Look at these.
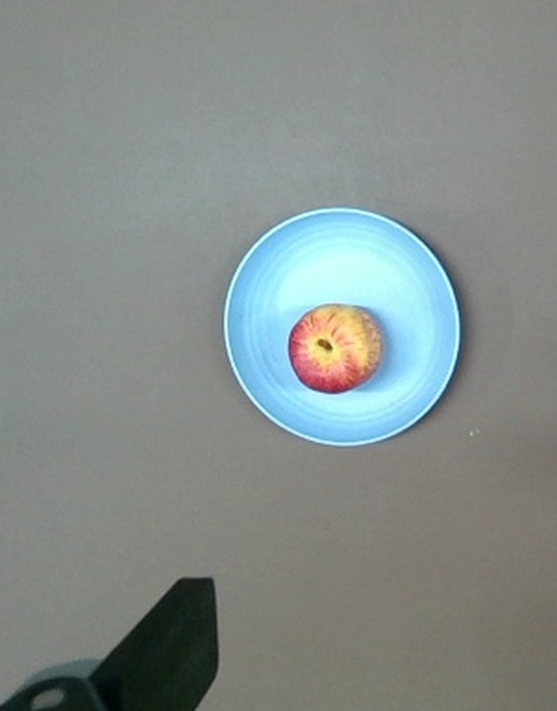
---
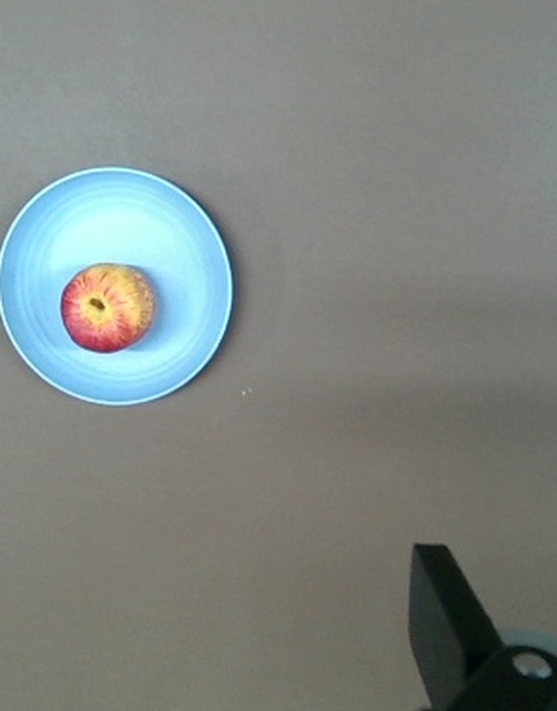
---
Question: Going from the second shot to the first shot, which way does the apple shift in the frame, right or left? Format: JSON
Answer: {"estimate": "right"}

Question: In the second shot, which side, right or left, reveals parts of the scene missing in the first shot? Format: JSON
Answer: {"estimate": "right"}

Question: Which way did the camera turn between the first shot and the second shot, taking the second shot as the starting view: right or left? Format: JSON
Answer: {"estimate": "left"}

